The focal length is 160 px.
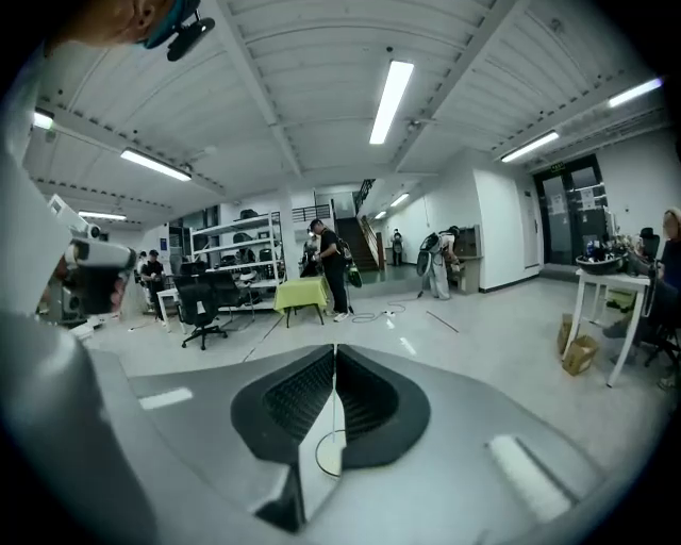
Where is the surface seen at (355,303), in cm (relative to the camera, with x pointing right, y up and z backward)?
(33.6, -68.3, -313.1)

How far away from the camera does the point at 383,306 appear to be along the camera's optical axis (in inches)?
111.33

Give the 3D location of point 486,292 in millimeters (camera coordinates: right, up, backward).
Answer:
(2884, -444, -2471)

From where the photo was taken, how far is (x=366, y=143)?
8.111ft

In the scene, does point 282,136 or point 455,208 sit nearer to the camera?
point 282,136

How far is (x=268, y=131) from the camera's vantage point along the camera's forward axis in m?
1.84

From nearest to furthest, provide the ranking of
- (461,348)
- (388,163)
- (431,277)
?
1. (461,348)
2. (431,277)
3. (388,163)

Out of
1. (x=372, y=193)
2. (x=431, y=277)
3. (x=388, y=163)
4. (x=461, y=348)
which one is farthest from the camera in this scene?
(x=372, y=193)

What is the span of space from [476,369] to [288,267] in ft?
11.85

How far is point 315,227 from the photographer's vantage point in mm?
2607

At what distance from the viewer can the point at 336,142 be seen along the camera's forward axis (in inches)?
94.51

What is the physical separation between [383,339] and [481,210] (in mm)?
3022

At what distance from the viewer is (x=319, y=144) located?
2409 millimetres

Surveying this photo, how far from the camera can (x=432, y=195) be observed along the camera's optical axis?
12.535 feet

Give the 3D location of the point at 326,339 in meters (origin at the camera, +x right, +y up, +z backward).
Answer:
(-0.167, -0.905, -1.989)

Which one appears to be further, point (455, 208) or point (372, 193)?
point (372, 193)

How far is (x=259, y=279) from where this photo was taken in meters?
3.44

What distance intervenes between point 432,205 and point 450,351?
392.9 centimetres

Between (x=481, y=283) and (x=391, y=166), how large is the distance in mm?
3203

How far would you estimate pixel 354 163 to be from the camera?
10.505 feet

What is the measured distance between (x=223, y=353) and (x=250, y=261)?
2.01 metres

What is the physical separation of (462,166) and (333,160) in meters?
2.77

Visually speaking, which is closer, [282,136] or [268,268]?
[282,136]
